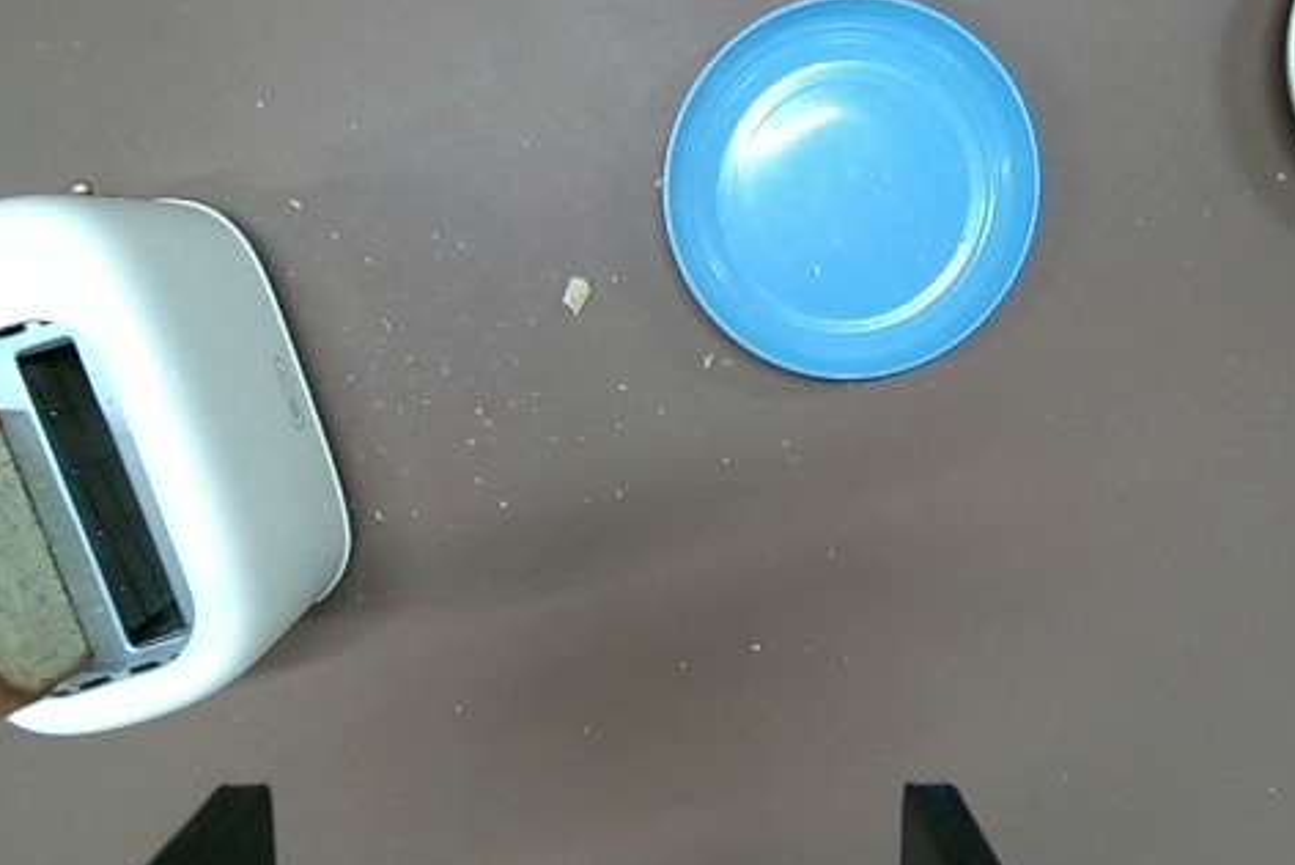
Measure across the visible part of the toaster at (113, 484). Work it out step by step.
Physical span ~ 21.6 cm
Opposite edges: (0, 198), (199, 698)
Span in pixels = sqrt((199 - 0)**2 + (698 - 198)**2) = 538 px
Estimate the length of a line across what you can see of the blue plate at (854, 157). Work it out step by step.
Physical span ~ 19.8 cm
Opposite edges: (665, 185), (1038, 185)
Span in pixels = 1038 - 665 = 373 px
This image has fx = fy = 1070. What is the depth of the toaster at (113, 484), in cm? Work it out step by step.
Depth = focal length * physical span / span in pixels = 1070 * 21.6 / 538 = 43.0 cm
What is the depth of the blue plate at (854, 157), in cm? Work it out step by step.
Depth = focal length * physical span / span in pixels = 1070 * 19.8 / 373 = 56.8 cm
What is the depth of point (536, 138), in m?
0.569
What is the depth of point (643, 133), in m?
0.571
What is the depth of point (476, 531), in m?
0.598
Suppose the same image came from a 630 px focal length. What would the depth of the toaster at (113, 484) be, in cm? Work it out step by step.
Depth = focal length * physical span / span in pixels = 630 * 21.6 / 538 = 25.3 cm
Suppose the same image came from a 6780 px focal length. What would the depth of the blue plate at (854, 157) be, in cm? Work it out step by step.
Depth = focal length * physical span / span in pixels = 6780 * 19.8 / 373 = 359.9 cm
